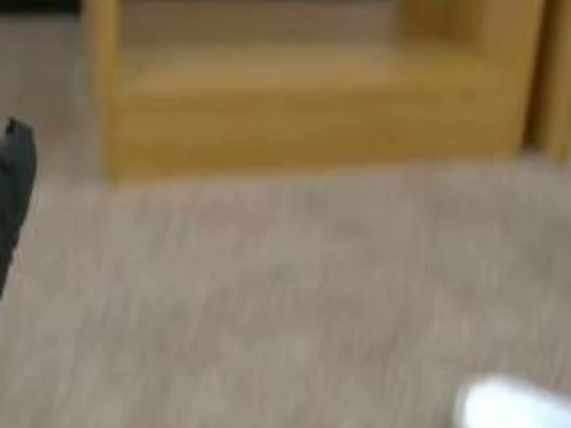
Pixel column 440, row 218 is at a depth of 0.825 m.
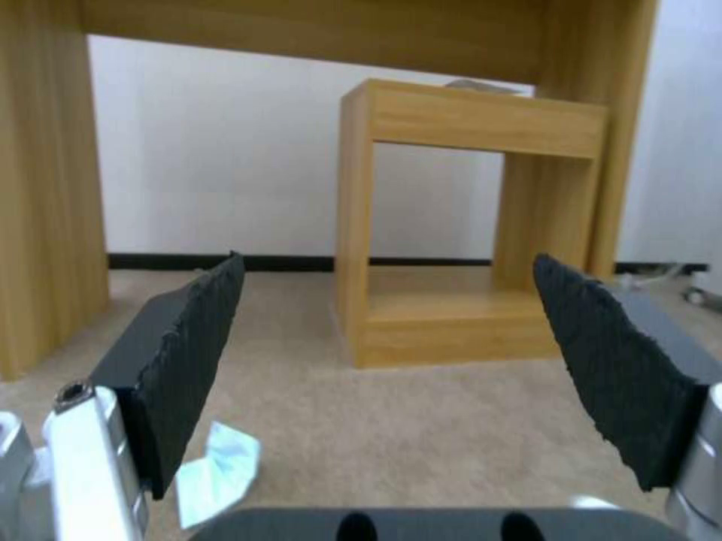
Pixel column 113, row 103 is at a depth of 1.250 m.
